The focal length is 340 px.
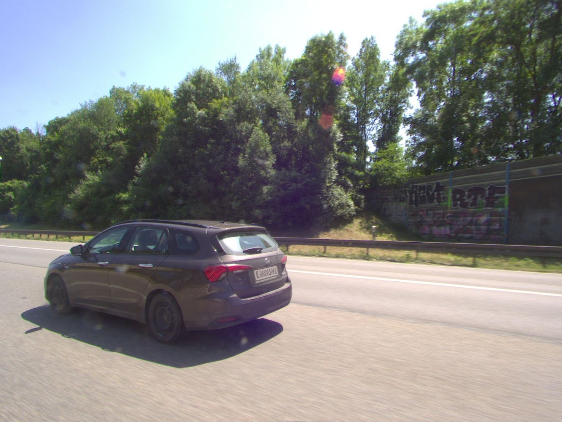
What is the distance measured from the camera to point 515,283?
8.27 meters

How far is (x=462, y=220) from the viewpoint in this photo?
21210 millimetres

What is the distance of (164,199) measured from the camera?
107 ft

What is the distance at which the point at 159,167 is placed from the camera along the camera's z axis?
32281mm

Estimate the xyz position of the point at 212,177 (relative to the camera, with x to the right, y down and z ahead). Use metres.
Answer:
(-5.99, -2.86, 30.85)

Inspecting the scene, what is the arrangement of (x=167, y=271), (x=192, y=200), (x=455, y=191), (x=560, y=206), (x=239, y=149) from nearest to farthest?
(x=167, y=271)
(x=560, y=206)
(x=455, y=191)
(x=192, y=200)
(x=239, y=149)

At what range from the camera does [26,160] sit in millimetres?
65235

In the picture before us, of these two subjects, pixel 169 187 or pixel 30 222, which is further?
pixel 30 222

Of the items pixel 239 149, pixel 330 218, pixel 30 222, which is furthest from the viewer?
pixel 30 222

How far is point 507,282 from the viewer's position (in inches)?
339

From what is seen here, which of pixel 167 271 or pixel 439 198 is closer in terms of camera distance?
pixel 167 271

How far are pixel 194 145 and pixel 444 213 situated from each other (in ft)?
81.6

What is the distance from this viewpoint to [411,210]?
25602 mm

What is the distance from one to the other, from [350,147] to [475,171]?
1807cm

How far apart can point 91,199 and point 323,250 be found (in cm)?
3108

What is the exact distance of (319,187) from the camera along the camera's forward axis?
977 inches

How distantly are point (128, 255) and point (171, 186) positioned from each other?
92.7 ft

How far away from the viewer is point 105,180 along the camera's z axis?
38002 mm

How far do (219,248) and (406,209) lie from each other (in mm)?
24378

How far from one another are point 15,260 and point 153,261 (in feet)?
39.9

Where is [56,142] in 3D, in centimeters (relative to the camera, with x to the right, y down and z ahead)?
(-3330, -974, 5281)

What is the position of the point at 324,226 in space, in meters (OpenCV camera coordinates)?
(3.25, 1.09, 25.56)

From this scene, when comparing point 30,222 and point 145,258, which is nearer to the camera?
point 145,258
